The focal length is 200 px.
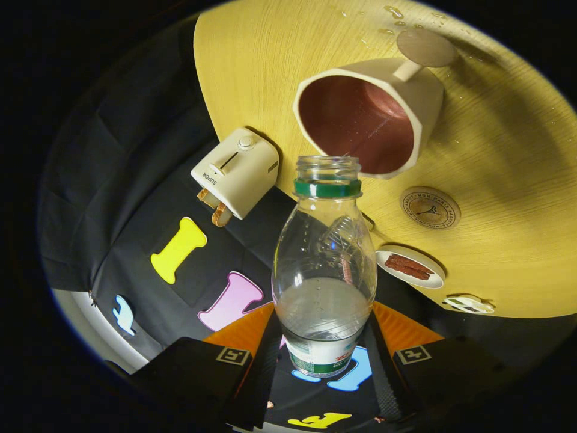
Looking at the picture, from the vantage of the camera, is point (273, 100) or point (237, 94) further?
point (237, 94)

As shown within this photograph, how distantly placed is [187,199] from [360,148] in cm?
84.9

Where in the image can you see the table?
(525,156)

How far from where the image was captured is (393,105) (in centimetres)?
13.4

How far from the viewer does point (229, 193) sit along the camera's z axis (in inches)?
14.32

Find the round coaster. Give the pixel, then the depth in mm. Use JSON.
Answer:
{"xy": [430, 208], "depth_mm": 228}

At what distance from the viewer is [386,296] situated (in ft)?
1.942

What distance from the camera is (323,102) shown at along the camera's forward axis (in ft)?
0.387

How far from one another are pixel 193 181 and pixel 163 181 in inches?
8.87

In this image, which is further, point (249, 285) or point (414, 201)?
point (249, 285)

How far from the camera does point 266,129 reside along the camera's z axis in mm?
353

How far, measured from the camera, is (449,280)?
1.181 ft

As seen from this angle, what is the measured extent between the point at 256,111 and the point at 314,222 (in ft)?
1.076

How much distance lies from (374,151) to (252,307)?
669 millimetres

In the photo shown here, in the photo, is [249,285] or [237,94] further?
[249,285]

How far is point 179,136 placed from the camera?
81.3cm

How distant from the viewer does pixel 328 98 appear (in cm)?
11.7

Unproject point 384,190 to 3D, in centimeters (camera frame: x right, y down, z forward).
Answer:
(14.9, -4.8, 28.0)

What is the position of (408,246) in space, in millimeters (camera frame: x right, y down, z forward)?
(262, 75, 371)

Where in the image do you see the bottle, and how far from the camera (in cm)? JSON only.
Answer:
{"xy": [324, 270], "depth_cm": 8.8}
